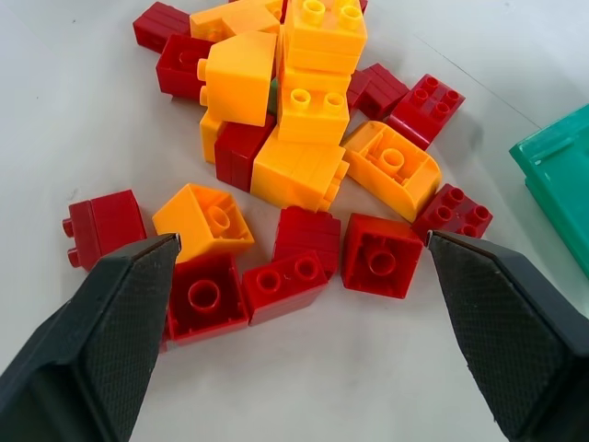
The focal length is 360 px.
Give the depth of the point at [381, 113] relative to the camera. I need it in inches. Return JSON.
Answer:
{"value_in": 7.7}
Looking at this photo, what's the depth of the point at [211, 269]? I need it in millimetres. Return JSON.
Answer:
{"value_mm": 137}
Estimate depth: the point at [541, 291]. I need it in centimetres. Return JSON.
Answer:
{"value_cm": 6.6}
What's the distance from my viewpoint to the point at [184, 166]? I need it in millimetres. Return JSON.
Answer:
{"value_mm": 179}
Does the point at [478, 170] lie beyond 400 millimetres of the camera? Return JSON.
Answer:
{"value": false}
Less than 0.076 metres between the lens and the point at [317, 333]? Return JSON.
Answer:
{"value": false}
